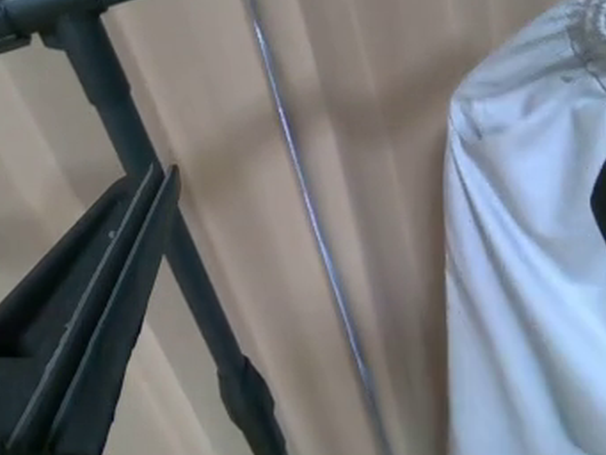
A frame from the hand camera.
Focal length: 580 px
The estimated depth of the spot at (235, 388) from the camera is 390 mm.
The spot at (459, 192) and the spot at (233, 271) differ in depth, and the closer of them is the spot at (459, 192).
The photo places the spot at (368, 20) at a depth of 562 mm.
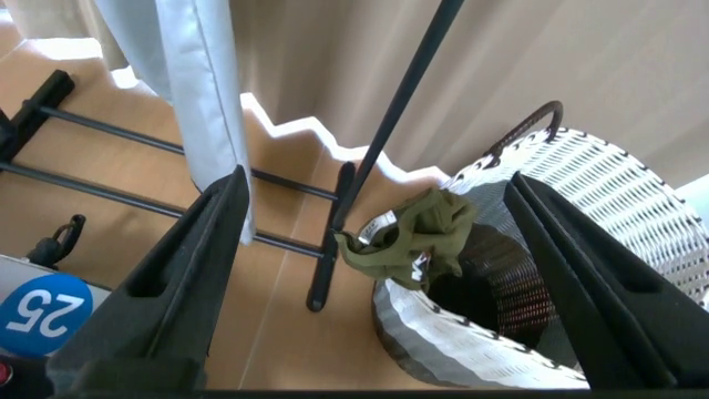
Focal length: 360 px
The estimated depth of the spot at (103, 259) from the camera is 713 mm.
The spot at (68, 106) and the spot at (24, 335) differ in depth, and the closer of them is the spot at (24, 335).
The photo places the spot at (345, 81) at a depth of 868 mm.
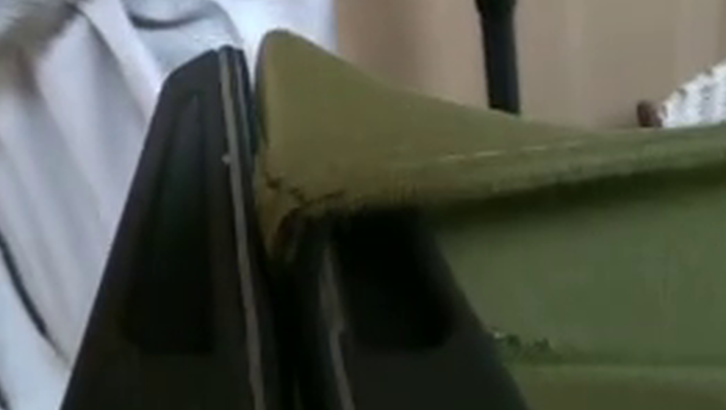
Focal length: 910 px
The estimated depth of the spot at (9, 195) from the camera is 365 mm.
The spot at (356, 9) and the spot at (566, 70) differ in depth, and the closer of them is the spot at (356, 9).
The photo places the spot at (101, 40) at a depth of 289 mm.
